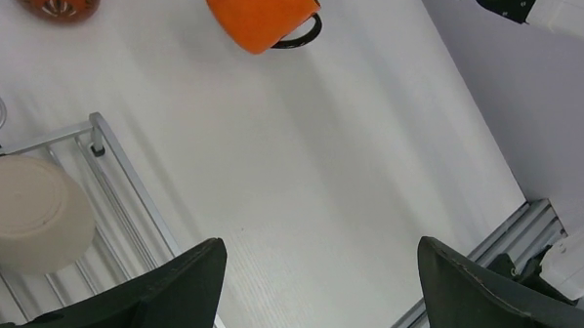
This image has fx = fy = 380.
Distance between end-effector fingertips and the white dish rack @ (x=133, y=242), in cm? 30 centimetres
